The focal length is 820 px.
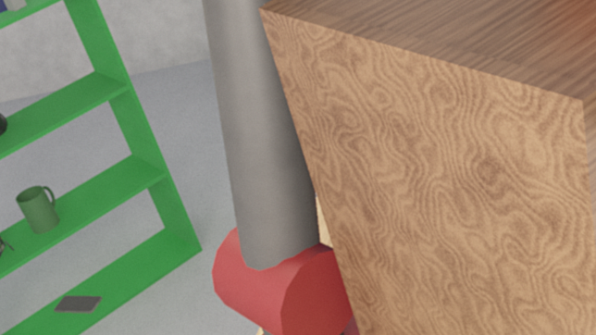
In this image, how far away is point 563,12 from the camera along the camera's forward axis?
456 mm

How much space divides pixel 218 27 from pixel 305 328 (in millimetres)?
278

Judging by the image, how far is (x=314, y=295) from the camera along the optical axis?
2.396ft

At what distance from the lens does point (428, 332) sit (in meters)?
0.64

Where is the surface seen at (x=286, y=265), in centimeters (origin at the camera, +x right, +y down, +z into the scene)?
(-1.0, 8.7, 72.1)

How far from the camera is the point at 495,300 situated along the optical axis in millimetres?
526

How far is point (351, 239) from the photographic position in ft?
2.18

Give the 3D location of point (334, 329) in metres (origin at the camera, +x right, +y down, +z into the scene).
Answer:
(0.034, 0.152, 0.760)

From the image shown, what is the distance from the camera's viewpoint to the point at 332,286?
74.3cm

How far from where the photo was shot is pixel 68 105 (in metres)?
2.28

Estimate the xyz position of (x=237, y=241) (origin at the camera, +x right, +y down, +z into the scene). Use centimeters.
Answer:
(-5.7, 7.0, 77.4)

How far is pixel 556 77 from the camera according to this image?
1.301 ft

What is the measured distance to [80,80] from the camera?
2416 millimetres
